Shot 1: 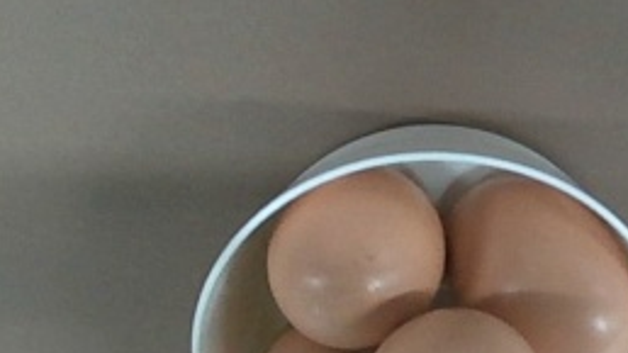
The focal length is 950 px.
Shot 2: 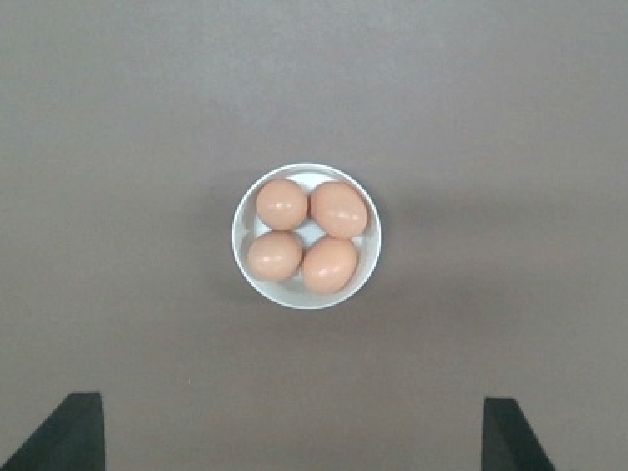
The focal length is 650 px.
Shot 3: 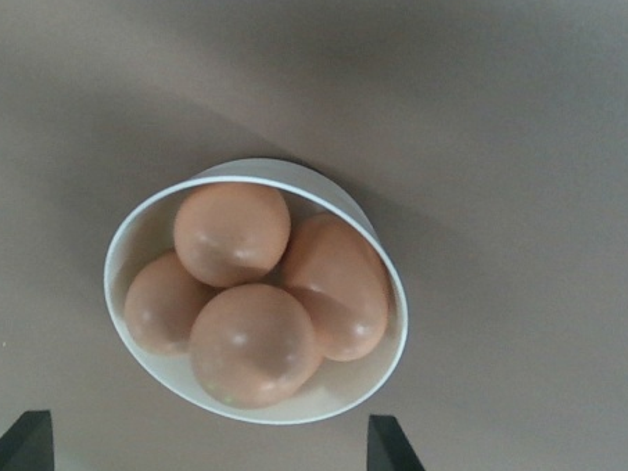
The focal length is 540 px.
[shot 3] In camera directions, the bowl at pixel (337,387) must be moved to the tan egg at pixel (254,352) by 3.6cm left, 2.7cm up and 5.3cm back.
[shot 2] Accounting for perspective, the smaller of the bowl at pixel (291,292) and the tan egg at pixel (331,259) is the tan egg.
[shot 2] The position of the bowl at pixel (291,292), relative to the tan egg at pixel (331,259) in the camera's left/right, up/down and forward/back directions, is 3.3cm left, 2.9cm down and 1.0cm forward.
